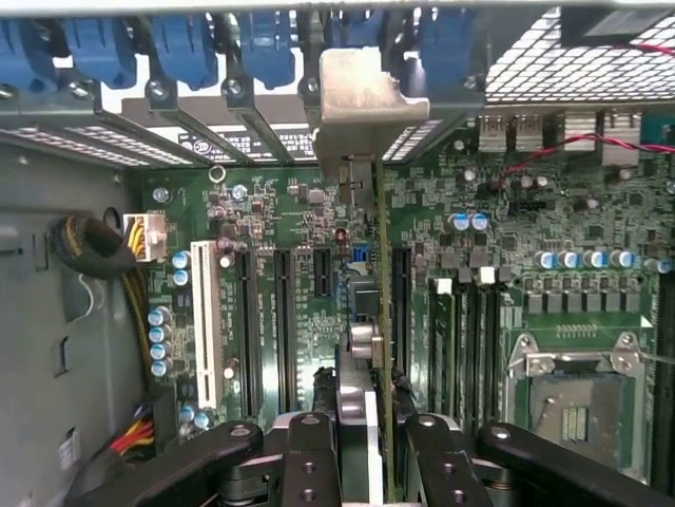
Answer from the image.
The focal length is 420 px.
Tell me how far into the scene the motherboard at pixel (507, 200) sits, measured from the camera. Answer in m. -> 0.217 m.
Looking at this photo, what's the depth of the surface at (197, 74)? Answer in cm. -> 9.9 cm.
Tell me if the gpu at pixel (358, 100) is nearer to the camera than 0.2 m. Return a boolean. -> True
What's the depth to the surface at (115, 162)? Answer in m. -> 0.185 m.
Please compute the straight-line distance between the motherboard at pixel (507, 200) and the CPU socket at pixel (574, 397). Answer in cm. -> 11.4 cm.
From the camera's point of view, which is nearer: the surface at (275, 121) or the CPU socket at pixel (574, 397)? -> The surface at (275, 121).
